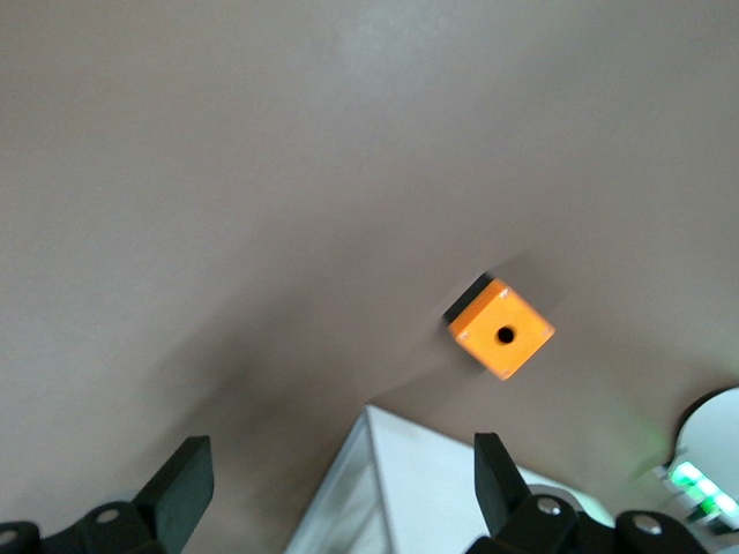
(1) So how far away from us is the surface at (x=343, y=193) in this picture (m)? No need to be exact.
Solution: 0.47m.
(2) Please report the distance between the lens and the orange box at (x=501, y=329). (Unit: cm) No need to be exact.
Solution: 47cm.
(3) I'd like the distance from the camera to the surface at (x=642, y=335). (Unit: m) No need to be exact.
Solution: 0.55m.
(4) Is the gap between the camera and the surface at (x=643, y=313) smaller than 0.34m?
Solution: No.
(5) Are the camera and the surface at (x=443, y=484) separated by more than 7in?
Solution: Yes.
